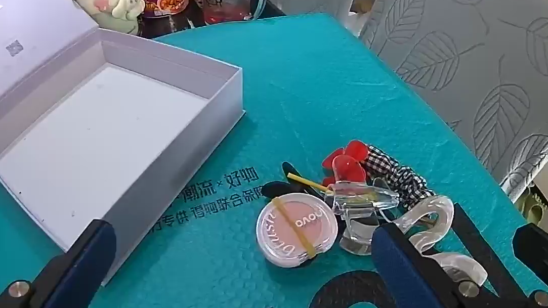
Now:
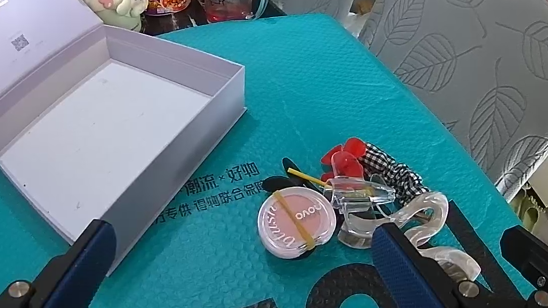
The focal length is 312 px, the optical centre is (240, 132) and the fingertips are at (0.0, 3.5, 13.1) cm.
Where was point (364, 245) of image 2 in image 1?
[367, 251]
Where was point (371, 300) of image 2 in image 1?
out of view
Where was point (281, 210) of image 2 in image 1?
[281, 217]
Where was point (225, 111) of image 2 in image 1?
[223, 114]
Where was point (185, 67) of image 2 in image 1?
[182, 69]
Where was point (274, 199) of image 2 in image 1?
[272, 205]
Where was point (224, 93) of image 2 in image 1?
[221, 96]
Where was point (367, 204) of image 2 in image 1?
[370, 209]
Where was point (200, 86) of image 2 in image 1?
[197, 89]
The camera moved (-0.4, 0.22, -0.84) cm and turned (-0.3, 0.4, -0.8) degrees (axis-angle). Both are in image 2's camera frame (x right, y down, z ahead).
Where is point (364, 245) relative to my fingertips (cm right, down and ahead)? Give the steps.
In image 1: (367, 251)
Lens distortion: too large to triangulate
Depth ≈ 21.7 cm
Right of the camera ≈ 9.7 cm
Down from the camera ≈ 8.7 cm
From the fingertips = (right, down, depth) - fingertips = (9.7, 8.7, 21.7) - (0.0, 3.5, 13.1) = (9.7, 5.2, 8.6) cm
Between the fingers? no
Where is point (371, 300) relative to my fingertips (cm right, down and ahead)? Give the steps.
In image 1: out of view, so can't triangulate
Depth ≈ 19.5 cm
Right of the camera ≈ 9.9 cm
Down from the camera ≈ 12.7 cm
From the fingertips = (right, down, depth) - fingertips = (9.9, 12.7, 19.5) - (0.0, 3.5, 13.1) = (9.9, 9.2, 6.4) cm
Between the fingers? no
